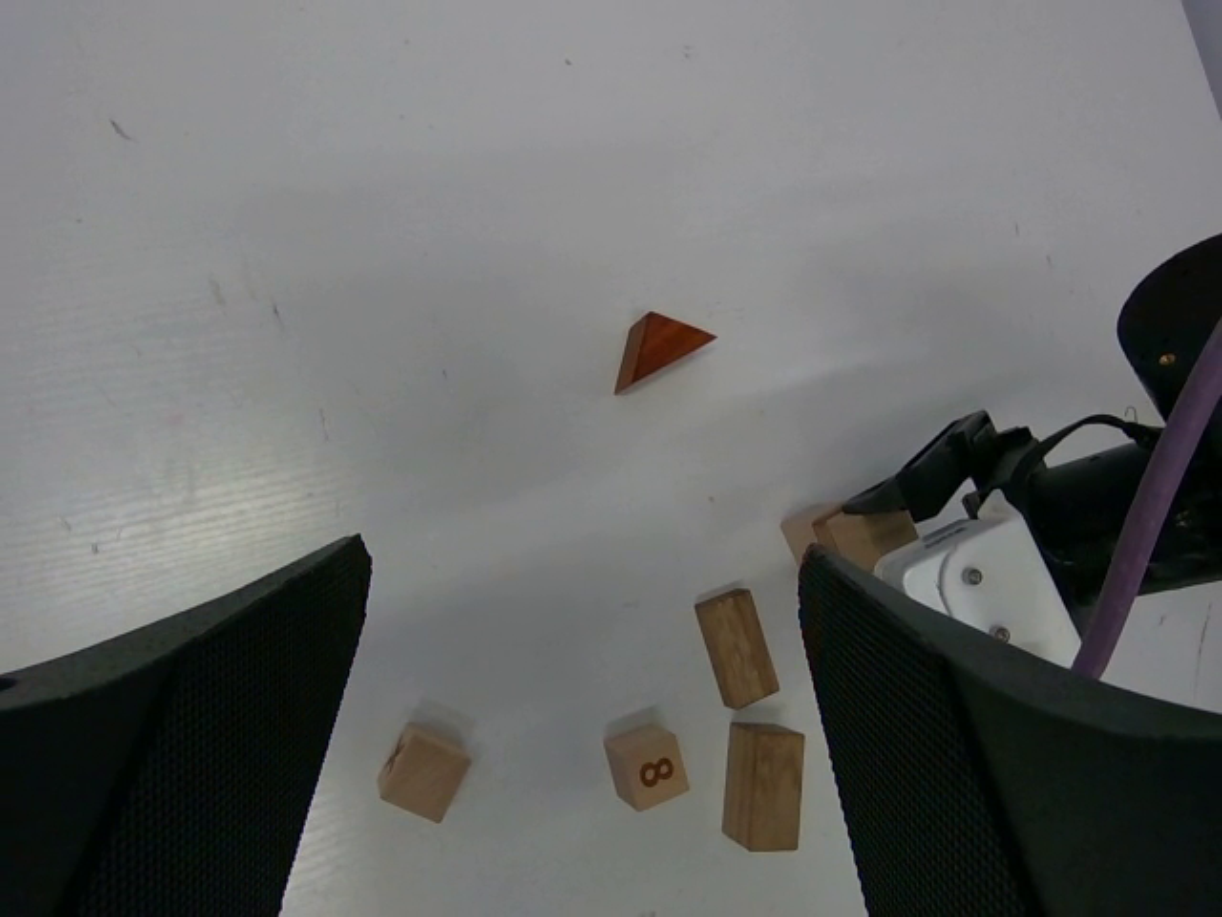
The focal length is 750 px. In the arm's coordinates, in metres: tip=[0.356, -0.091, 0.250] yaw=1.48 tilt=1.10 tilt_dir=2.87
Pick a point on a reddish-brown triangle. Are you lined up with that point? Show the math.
Reddish-brown triangle: pixel (659, 339)
Where the gripper would land if it went straight down: (438, 579)
Error right in the image ≈ 0.107 m
Error up in the image ≈ 0.130 m
Image right, in the arm's axes = (cos(yaw), sin(yaw)) = (cos(1.48), sin(1.48)) = (0.091, 0.996)
Image up, in the arm's axes = (-sin(yaw), cos(yaw)) = (-0.996, 0.091)
Move = error right × image right + error up × image up = 0.107 × (0.091, 0.996) + 0.130 × (-0.996, 0.091) = (-0.120, 0.118) m
Target = tip + move = (0.356, -0.091) + (-0.120, 0.118) = (0.236, 0.027) m
Length of the move = √((-0.120)² + 0.118²) = 0.168 m
Lined up (within 0.02 m)? 0.168 ≥ 0.02, so no
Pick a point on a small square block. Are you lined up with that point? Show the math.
Small square block: pixel (642, 755)
Where the gripper would land if it went straight down: (438, 579)
Error right in the image ≈ 0.101 m
Error up in the image ≈ -0.083 m
Image right, in the arm's axes = (cos(yaw), sin(yaw)) = (cos(1.48), sin(1.48)) = (0.091, 0.996)
Image up, in the arm's axes = (-sin(yaw), cos(yaw)) = (-0.996, 0.091)
Move = error right × image right + error up × image up = 0.101 × (0.091, 0.996) + (-0.083) × (-0.996, 0.091) = (0.092, 0.093) m
Target = tip + move = (0.356, -0.091) + (0.092, 0.093) = (0.448, 0.002) m
Length of the move = √(0.092² + 0.093²) = 0.131 m
Lined up (within 0.02 m)? 0.131 ≥ 0.02, so no
